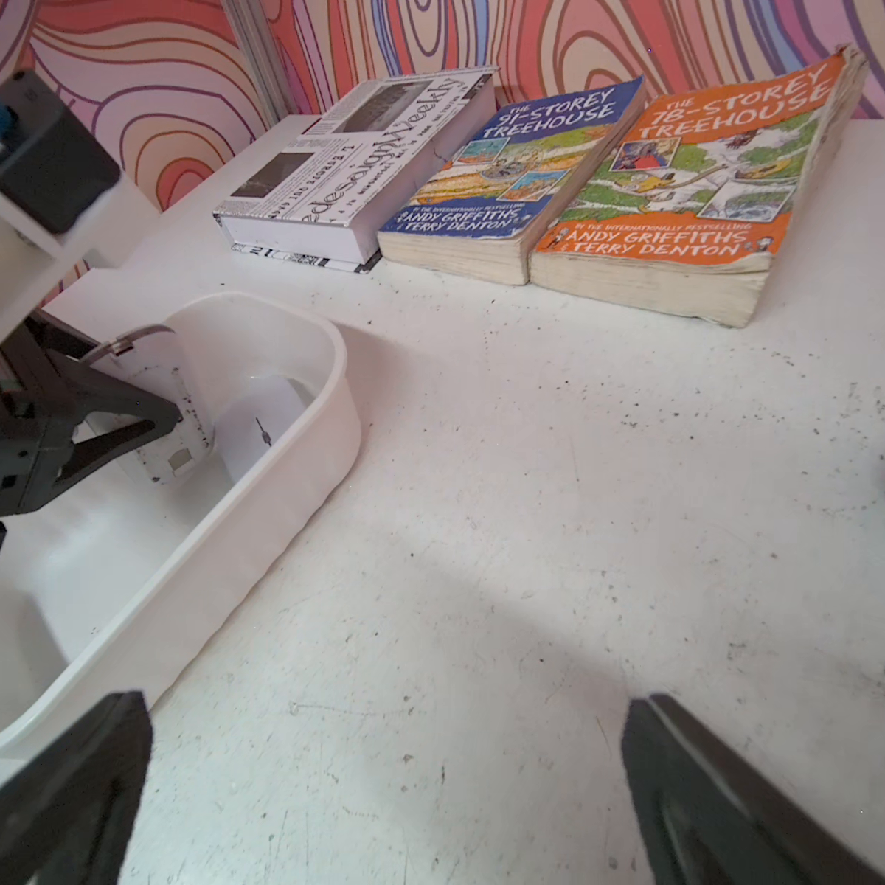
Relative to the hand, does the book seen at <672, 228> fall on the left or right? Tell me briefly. Right, I think.
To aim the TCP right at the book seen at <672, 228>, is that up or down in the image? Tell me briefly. Up, in the image.
